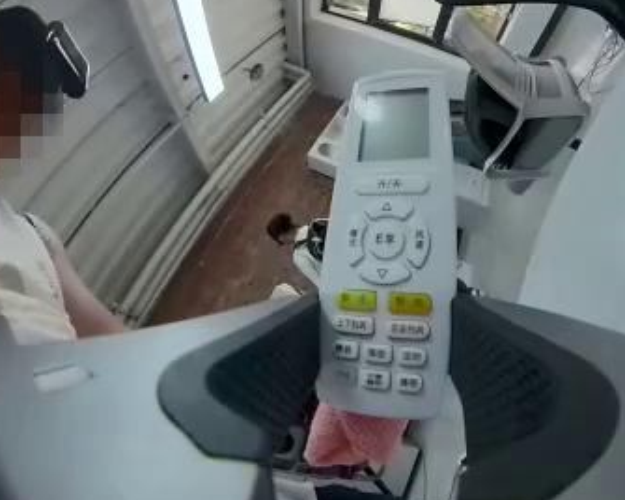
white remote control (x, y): <383, 250>
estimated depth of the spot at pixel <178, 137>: 9.1 feet
